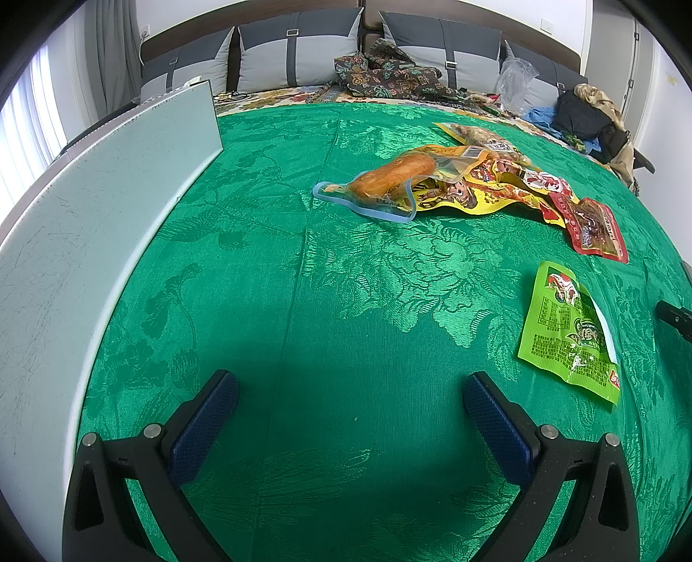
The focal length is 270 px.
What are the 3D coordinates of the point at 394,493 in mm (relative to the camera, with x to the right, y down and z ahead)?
(18, 78, 85)

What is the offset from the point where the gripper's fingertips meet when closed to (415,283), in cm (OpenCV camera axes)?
(3.7, -4.2, 1.6)

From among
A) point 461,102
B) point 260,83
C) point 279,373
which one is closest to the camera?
point 279,373

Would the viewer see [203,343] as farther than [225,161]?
No

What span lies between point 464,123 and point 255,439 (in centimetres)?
49.8

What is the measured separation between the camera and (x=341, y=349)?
12.3 centimetres

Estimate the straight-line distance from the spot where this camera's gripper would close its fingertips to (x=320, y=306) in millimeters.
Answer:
34

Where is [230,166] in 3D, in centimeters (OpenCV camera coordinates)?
(-12.8, -14.1, 24.2)

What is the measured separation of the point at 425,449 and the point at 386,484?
0.072 ft

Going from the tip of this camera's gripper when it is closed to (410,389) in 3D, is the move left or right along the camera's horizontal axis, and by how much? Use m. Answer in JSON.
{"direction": "right", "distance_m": 0.027}

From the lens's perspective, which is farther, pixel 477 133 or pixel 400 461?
pixel 477 133

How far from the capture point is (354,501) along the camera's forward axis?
0.083m

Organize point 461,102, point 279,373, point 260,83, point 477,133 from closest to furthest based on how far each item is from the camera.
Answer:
point 279,373 → point 477,133 → point 461,102 → point 260,83

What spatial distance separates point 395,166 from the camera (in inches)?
7.04

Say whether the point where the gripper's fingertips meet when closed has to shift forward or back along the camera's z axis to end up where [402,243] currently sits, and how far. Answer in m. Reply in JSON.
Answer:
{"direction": "forward", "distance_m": 0.034}

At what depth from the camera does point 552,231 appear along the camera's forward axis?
0.596 ft

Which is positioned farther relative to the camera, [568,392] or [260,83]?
[260,83]

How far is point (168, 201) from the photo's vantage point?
0.193m

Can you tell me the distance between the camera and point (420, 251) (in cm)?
16.1

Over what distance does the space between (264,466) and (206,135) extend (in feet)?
1.025

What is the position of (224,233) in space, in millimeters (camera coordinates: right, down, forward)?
(-90, -46, 174)

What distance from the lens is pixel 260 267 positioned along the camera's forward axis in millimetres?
154

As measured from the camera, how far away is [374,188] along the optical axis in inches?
6.71

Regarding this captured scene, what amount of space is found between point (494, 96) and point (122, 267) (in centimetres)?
127.3

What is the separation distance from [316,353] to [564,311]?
0.465ft

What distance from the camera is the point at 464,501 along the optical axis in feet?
0.260

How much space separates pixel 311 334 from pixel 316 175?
15.5 cm
